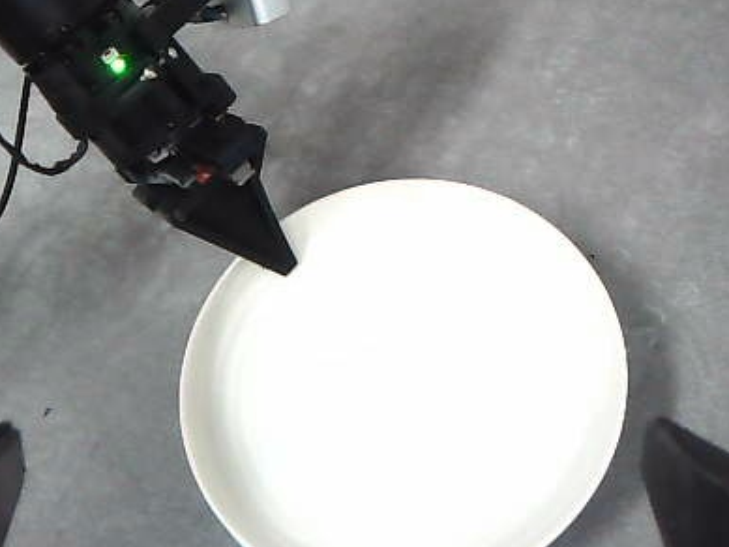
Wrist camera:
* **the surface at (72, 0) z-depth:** 13.1 inches
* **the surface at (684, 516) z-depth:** 4.3 inches
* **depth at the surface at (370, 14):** 23.5 inches
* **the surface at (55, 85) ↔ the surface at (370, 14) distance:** 11.8 inches
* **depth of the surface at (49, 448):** 18.1 inches
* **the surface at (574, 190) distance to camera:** 18.5 inches
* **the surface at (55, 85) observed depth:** 13.8 inches
